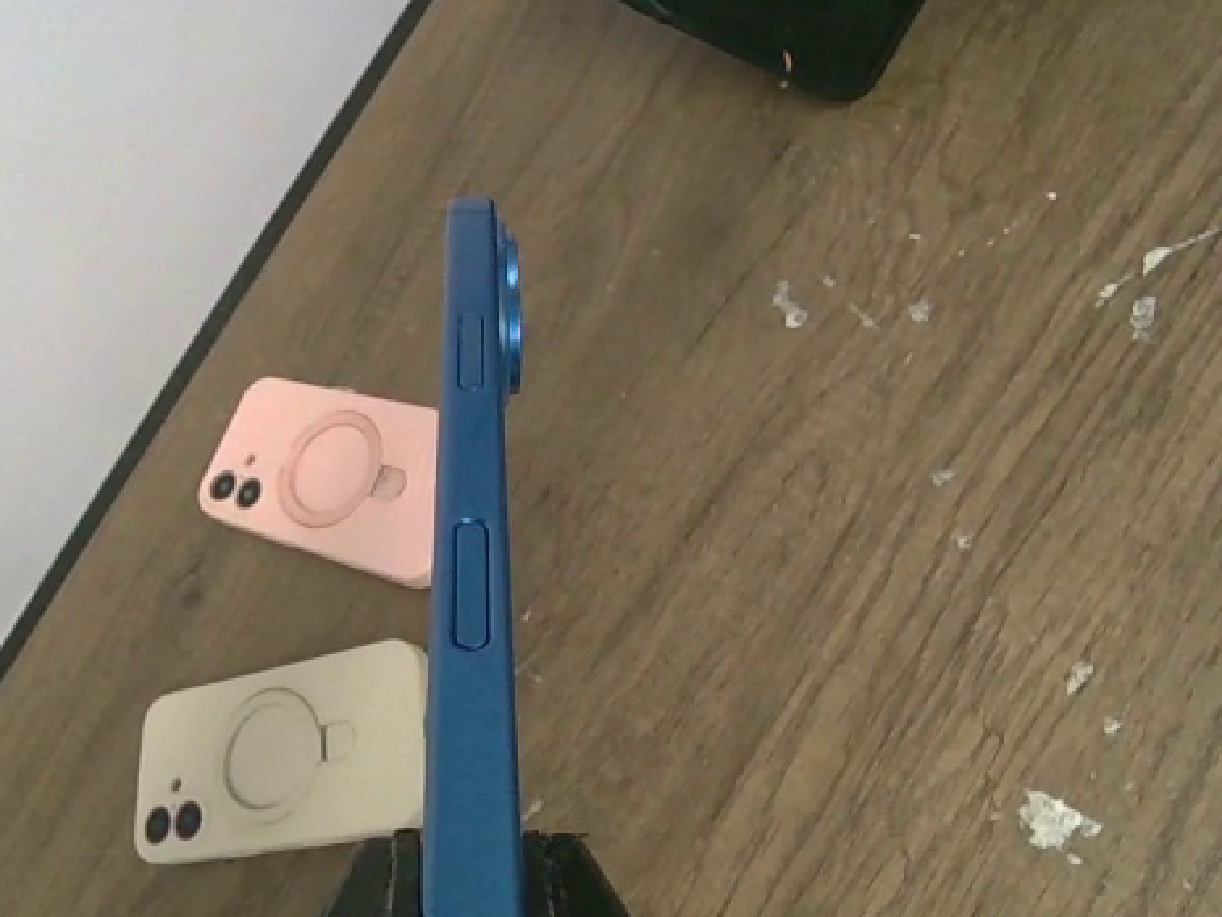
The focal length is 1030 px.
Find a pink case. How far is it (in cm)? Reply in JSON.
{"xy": [340, 463], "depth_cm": 46.5}
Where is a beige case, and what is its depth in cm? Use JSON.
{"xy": [293, 755], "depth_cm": 42.3}
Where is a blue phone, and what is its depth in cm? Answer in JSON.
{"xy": [474, 839], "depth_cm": 8.0}
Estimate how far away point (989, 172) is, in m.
0.36
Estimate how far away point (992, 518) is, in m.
0.33
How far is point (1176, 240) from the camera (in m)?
0.33
